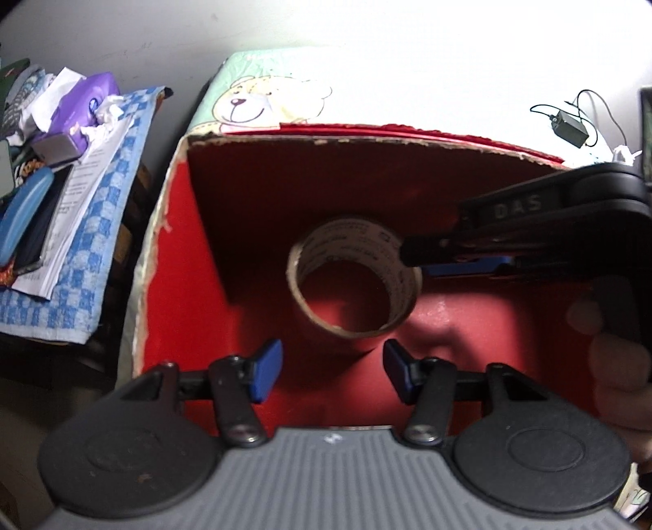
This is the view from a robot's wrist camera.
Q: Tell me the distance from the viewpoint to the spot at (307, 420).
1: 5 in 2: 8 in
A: 2
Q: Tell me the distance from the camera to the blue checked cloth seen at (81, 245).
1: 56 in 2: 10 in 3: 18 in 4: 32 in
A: 2
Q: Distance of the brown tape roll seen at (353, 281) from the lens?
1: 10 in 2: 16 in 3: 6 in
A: 1
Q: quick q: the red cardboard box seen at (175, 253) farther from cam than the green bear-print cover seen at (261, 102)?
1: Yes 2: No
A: 2
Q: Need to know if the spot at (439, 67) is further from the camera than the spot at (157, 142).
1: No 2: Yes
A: 1
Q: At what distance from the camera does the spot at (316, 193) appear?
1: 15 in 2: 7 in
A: 2
